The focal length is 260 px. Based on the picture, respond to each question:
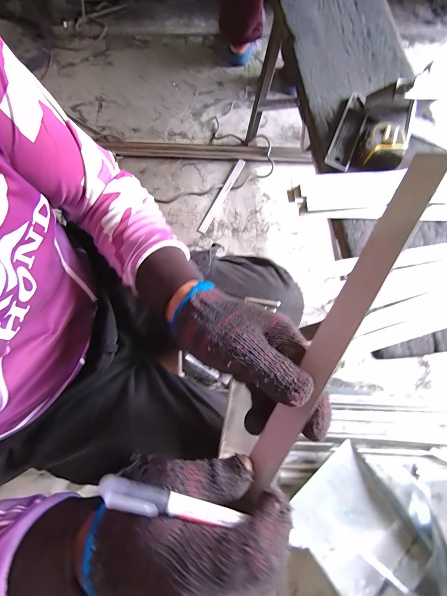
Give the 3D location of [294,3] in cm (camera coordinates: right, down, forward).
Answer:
(16.7, -68.9, 60.0)

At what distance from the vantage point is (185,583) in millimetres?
146

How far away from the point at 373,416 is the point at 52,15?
6.397 feet

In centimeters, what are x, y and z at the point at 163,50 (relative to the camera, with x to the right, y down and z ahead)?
(-25.3, -104.4, 107.8)

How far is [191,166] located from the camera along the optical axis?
935mm

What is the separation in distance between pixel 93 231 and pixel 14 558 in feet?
1.014

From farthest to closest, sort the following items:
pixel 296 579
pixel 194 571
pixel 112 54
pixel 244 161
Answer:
pixel 112 54 → pixel 244 161 → pixel 296 579 → pixel 194 571

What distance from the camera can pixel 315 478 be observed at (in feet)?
2.255

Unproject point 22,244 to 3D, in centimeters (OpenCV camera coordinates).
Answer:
(-18.8, -5.0, 23.9)

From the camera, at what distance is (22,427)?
29.4cm

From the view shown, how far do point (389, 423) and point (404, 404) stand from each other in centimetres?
7.6

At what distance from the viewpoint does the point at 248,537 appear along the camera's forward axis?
15.3 centimetres

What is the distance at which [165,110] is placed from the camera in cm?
101.8

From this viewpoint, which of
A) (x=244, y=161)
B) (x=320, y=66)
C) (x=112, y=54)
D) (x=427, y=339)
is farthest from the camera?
(x=112, y=54)

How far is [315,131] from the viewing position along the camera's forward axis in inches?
19.82

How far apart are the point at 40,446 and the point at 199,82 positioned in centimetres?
125.2

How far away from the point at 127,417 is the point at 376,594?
0.786 meters

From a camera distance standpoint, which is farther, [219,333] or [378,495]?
[378,495]

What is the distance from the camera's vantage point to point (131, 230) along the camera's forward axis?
283 mm

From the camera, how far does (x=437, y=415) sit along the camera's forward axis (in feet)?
2.429

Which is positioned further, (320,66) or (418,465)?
(418,465)

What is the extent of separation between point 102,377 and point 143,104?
1.110 metres
